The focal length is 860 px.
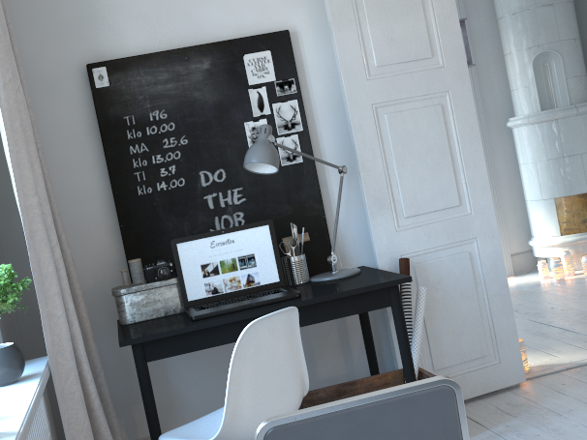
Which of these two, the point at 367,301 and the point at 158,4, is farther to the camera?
the point at 158,4

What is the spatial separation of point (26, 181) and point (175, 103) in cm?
103

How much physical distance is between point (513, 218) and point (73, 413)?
5315 millimetres

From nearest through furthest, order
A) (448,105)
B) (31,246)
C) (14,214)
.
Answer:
1. (31,246)
2. (14,214)
3. (448,105)

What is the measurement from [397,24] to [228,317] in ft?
5.54

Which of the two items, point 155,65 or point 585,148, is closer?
point 155,65

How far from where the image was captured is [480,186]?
165 inches

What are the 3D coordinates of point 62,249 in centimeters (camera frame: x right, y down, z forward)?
(-97, 13, 355)

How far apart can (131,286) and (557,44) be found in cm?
477

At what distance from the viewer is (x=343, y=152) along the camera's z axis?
4136 millimetres

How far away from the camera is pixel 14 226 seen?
12.5 feet

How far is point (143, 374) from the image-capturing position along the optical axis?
3.22 metres

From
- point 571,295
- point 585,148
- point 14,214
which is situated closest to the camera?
point 14,214

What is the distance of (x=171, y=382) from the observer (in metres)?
3.97

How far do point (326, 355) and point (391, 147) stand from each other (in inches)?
40.9

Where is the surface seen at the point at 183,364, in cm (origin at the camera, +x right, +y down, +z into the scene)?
(-51, 67, 399)

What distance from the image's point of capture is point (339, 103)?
413cm

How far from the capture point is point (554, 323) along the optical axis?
17.9 ft

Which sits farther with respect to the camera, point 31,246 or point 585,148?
point 585,148

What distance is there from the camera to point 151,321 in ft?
11.6

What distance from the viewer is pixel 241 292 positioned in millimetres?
3648

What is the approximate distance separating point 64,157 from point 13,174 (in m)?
0.95

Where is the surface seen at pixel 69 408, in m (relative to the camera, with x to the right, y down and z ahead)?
(-0.82, 0.69, 3.09)
